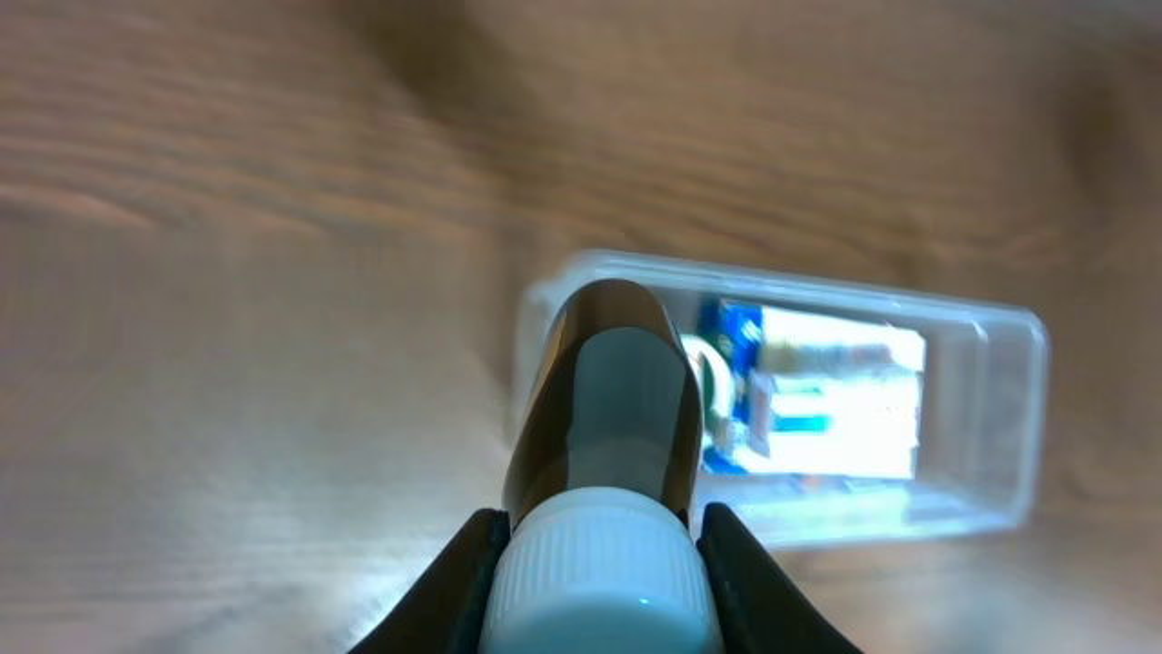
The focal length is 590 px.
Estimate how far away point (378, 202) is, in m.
0.310
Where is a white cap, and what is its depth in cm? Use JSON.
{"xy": [600, 584], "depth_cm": 6.8}
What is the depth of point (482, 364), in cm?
33.3
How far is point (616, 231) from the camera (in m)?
0.360
